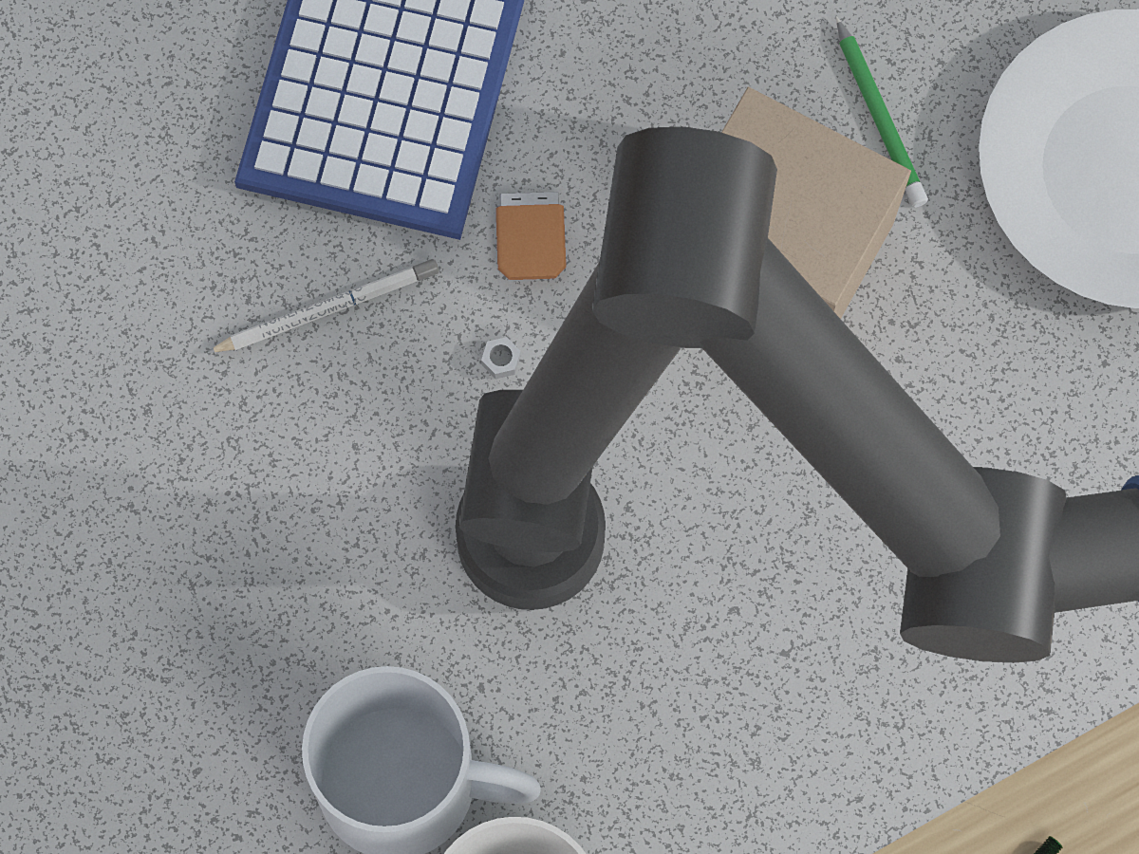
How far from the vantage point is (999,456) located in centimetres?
164.4

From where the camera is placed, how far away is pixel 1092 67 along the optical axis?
1698 millimetres

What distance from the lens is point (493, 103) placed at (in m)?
1.69

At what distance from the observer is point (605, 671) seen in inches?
63.38

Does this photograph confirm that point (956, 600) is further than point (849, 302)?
No

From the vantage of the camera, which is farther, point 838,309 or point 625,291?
point 838,309

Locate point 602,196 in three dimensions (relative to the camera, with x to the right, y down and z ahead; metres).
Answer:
(0.018, -0.130, 1.684)

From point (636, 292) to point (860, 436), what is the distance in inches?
4.70

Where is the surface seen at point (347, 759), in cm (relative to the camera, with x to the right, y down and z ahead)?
(-11.8, 17.7, 159.1)

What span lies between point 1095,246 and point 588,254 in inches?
11.17

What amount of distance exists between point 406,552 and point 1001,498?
50.1cm

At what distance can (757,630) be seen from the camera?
1.62 meters

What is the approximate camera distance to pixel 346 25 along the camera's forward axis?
66.64 inches

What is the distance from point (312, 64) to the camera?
5.531ft

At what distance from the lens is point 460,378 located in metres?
1.65

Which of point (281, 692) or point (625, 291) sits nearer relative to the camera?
point (625, 291)

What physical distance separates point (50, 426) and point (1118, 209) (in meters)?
0.61
